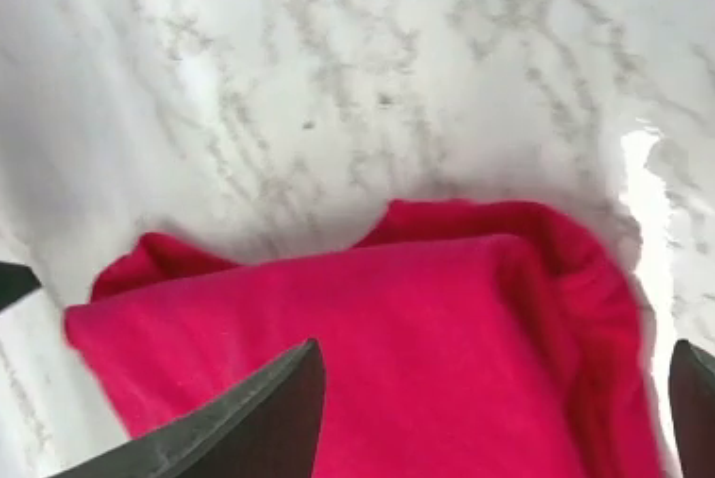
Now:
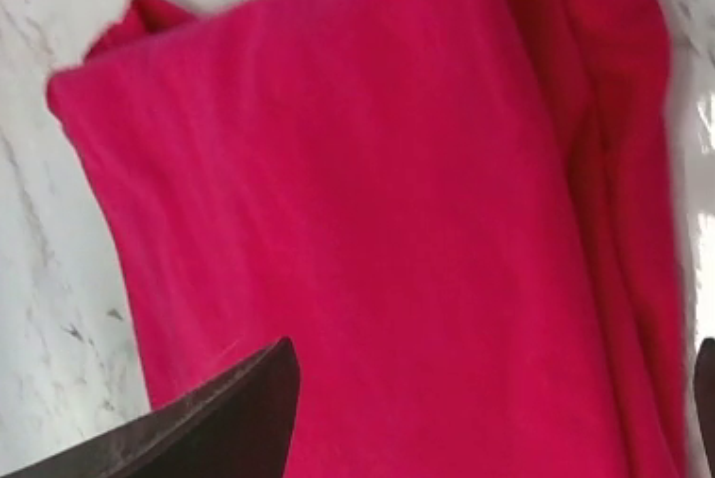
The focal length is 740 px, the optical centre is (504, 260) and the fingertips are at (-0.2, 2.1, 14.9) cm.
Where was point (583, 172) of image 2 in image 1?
[580, 411]
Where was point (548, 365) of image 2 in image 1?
out of view
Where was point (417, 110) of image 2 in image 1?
[438, 377]
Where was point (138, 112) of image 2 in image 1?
[162, 353]
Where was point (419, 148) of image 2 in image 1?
[441, 405]
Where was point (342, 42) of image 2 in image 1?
[366, 319]
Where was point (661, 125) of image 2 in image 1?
[639, 374]
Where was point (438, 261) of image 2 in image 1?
out of view
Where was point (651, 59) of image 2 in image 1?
[626, 326]
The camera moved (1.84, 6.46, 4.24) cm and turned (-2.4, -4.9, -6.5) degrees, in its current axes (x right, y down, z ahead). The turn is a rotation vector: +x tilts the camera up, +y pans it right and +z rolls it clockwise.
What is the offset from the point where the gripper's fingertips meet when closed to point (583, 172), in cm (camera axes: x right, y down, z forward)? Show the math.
Match in image 1: (580, 411)
Lens distortion: small
With the camera's turn undone = (580, 411) rotated by (2.4, 4.9, 6.5) degrees = (628, 392)
Parallax in y = 392 - 172 = 220 px
Pixels from centre = 392 - 260 = 132 px
Depth = (focal length · move down - pixels from centre · move ahead) / parallax = (740 · 6.46 - 132 · 4.24) / 220 = (4780.4 - 559.68) / 220 = 4220.72 / 220 = 19.2 cm
Right of the camera = (x - centre x) · depth / focal length = (583 - 504) · 19.2 / 740 = 2.0 cm
Down from the camera = (y - centre y) · depth / focal length = (172 - 260) · 19.2 / 740 = -2.3 cm
From the fingertips = (right, down, depth) - fingertips = (2.0, -2.3, 19.2) - (-0.2, 2.1, 14.9) = (2.2, -4.4, 4.3) cm
Between the fingers? no
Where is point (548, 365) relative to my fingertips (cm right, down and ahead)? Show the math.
Match in image 1: out of view, so can't triangulate
Estimated depth ≈ 20.0 cm
Right of the camera = (x - centre x) · depth / focal length = (548 - 504) · 20.0 / 740 = 1.2 cm
Down from the camera = (y - centre y) · depth / focal length = (365 - 260) · 20.0 / 740 = 2.8 cm
From the fingertips = (right, down, depth) - fingertips = (1.2, 2.8, 20.0) - (-0.2, 2.1, 14.9) = (1.4, 0.7, 5.1) cm
Between the fingers? no
